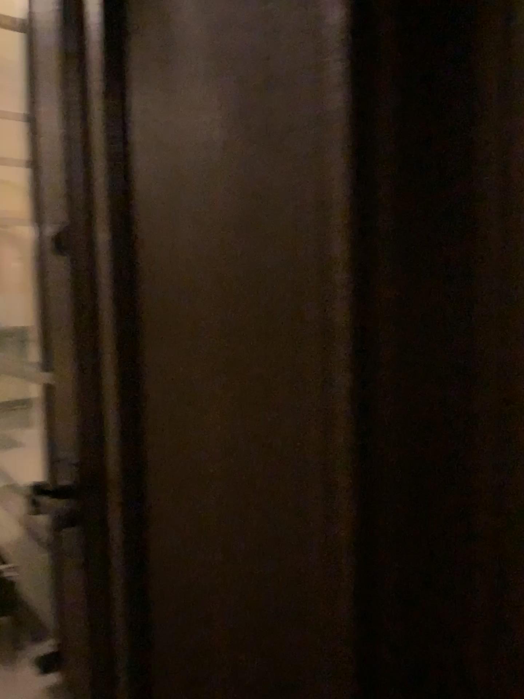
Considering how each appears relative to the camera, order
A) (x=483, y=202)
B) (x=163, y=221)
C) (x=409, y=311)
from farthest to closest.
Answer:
1. (x=163, y=221)
2. (x=409, y=311)
3. (x=483, y=202)

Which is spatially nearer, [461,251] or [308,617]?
[461,251]

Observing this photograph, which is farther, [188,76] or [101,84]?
[101,84]

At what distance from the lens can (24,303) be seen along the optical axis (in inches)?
44.6

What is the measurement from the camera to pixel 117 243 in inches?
34.4

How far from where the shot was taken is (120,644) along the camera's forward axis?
922mm

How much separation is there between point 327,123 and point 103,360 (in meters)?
0.50

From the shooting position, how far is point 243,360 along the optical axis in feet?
2.20

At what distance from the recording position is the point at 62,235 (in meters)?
1.01

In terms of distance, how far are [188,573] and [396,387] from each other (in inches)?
17.3

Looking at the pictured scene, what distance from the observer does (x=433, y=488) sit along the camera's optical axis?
50 cm

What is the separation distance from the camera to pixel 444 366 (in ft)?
1.59

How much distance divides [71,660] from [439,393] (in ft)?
3.19

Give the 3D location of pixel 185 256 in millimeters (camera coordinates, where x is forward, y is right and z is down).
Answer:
(747, -97, -109)

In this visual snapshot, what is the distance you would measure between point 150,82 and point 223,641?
740 mm

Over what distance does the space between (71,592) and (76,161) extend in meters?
0.77

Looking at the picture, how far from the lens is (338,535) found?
588 mm

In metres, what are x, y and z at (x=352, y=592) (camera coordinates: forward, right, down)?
(0.58, 0.09, 0.25)

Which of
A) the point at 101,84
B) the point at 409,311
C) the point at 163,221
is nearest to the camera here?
the point at 409,311

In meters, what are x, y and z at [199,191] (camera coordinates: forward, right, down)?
(0.72, -0.08, -0.19)

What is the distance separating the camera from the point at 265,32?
622 mm

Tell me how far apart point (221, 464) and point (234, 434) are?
68 mm

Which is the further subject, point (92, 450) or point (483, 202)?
point (92, 450)
